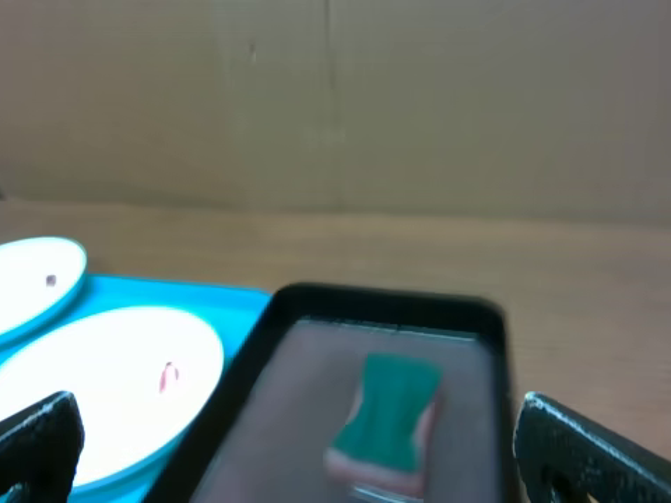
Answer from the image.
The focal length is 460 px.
> Of the surface at <204, 452> and the surface at <227, 136>, which has the smaller depth?
I'd say the surface at <204, 452>.
> Tell me the distance from the viewpoint to the surface at <587, 67>.
The camera is 493 mm from the surface at <587, 67>.
> How far does the surface at <347, 42> lie from the point of view of this shot?
It's 538 mm away.
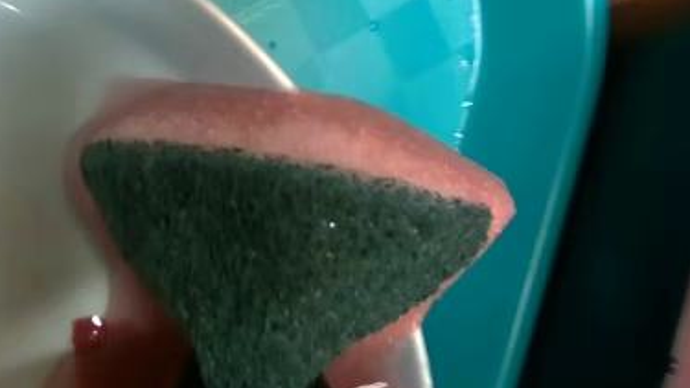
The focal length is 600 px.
> Of the surface at <600, 19> and the surface at <76, 116>, which has the smaller depth?
I'd say the surface at <76, 116>.
> Tell me the distance from the viewpoint to the surface at <345, 295>.
The camera is 73 mm from the surface at <345, 295>.
> How far does the surface at <683, 118> lie from the point of view of this shot?
It's 96 mm away.
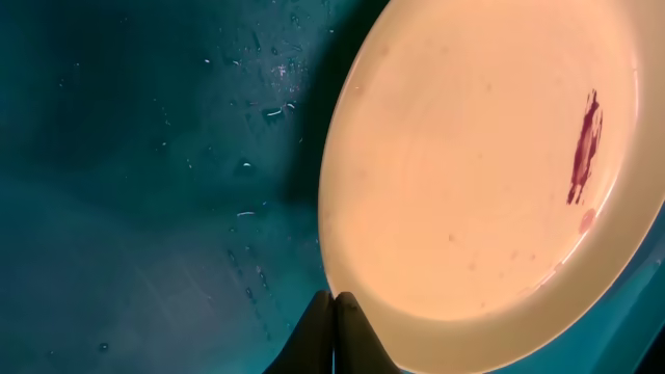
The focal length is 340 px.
> Of the surface at <347, 172> and the surface at <632, 254>, which has the smaller depth?
I'd say the surface at <347, 172>.
> Tell me the distance from the viewpoint to the surface at <168, 36>.
The camera is 94 mm from the surface at <168, 36>.
> How far does the surface at <614, 163> lie from the point of view of this shot?
It's 170 mm away.
